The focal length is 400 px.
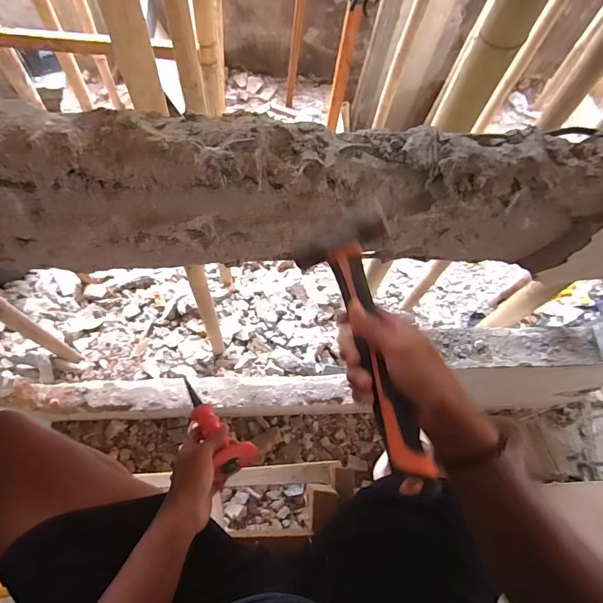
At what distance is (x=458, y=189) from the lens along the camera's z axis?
0.527m

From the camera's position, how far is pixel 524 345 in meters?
1.319

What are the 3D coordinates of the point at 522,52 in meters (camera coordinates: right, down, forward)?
(1.140, -1.278, 2.251)

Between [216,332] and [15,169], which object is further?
[216,332]

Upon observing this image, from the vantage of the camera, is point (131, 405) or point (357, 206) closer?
point (357, 206)

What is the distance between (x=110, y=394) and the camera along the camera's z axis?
166.1 cm

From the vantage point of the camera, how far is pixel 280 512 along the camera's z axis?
1778mm

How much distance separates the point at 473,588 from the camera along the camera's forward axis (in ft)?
1.508

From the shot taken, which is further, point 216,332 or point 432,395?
point 216,332

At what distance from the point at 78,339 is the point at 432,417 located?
2.152 m

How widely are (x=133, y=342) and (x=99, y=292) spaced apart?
464 millimetres

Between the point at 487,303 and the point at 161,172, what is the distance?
7.752 feet

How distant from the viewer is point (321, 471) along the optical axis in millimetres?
709

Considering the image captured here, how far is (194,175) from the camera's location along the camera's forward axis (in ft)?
1.513

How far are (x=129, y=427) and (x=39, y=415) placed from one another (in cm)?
37.7

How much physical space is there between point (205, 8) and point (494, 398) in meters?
2.130

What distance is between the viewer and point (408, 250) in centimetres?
67.0

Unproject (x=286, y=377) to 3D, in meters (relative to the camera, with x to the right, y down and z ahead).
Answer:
(-0.077, 0.373, 1.915)

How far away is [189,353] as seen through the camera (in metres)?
1.945

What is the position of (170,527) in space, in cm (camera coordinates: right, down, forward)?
(-14.2, 24.7, 41.2)

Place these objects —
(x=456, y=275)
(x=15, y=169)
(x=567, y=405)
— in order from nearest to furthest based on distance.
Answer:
(x=15, y=169) < (x=567, y=405) < (x=456, y=275)

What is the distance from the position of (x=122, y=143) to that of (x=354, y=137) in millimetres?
272

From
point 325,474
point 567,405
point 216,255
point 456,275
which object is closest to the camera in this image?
point 216,255
